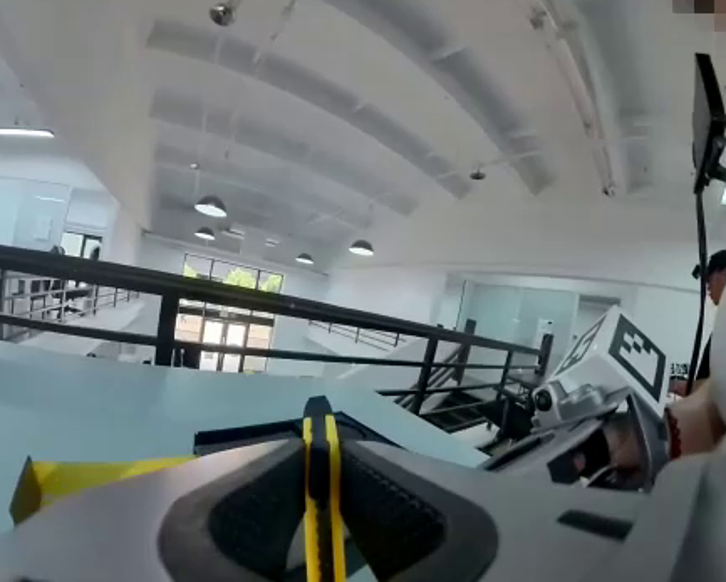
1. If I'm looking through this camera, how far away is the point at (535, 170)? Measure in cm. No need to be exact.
Approx. 403 centimeters
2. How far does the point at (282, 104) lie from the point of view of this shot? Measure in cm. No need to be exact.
Approx. 323 centimeters
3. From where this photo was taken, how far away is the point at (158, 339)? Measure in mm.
Approx. 670 millimeters
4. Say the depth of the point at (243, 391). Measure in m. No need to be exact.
Approx. 0.59 meters
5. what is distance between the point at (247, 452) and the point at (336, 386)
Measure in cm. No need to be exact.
Approx. 80 centimeters
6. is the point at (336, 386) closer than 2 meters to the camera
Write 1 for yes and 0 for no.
1
